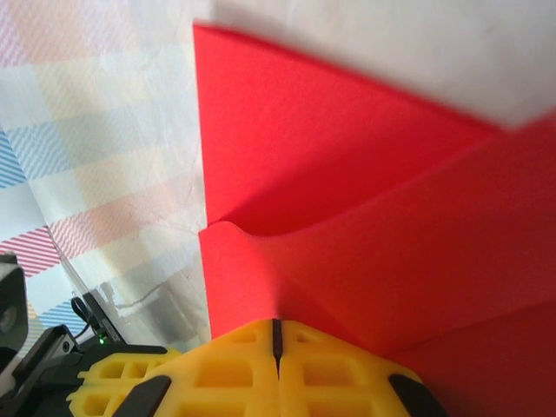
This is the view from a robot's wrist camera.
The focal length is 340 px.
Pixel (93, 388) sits 6 inches from the camera.
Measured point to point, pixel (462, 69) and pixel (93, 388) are 7 inches apart.
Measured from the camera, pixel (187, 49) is 3 inches away.
